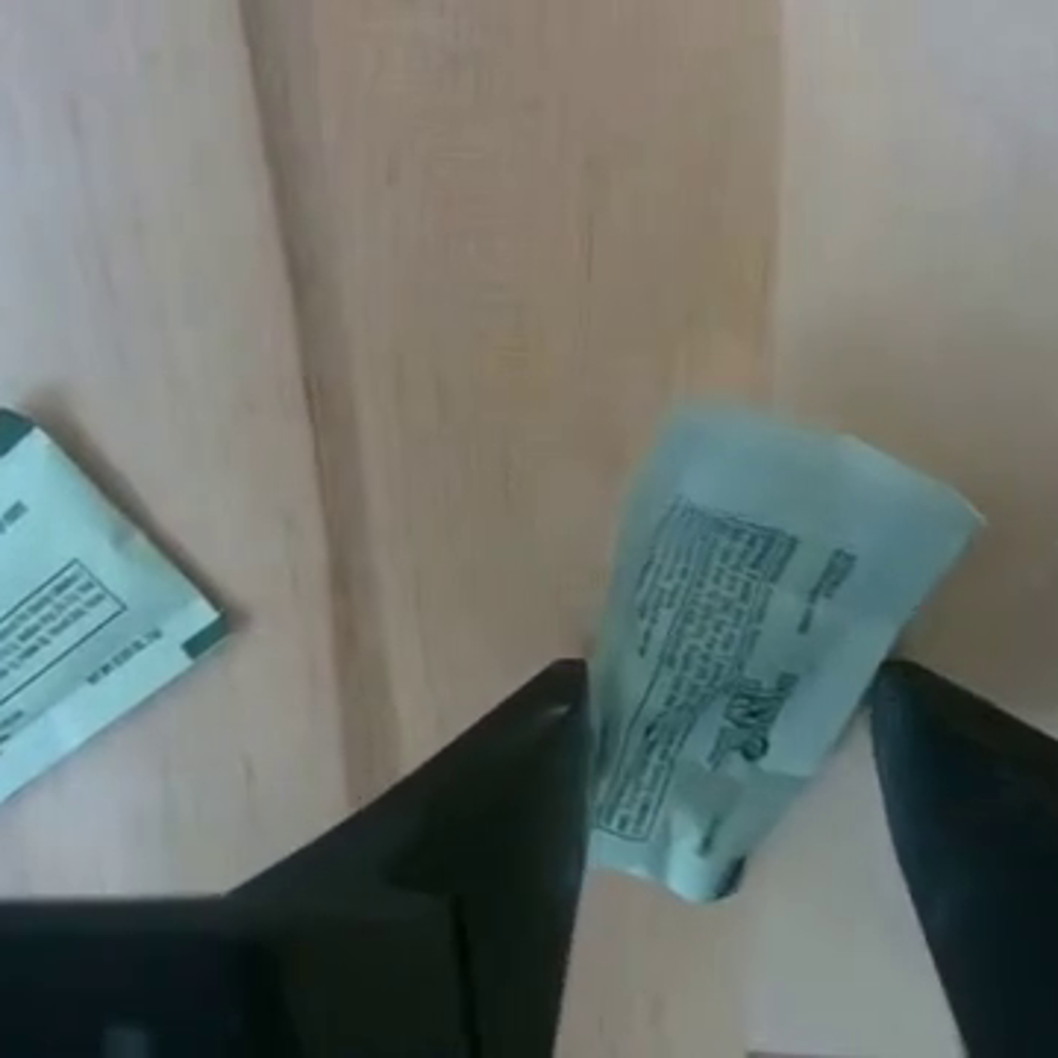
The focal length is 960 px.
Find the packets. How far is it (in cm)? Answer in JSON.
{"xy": [739, 648], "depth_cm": 10.5}
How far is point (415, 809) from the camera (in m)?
0.07
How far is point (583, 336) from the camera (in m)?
0.10
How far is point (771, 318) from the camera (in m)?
0.09
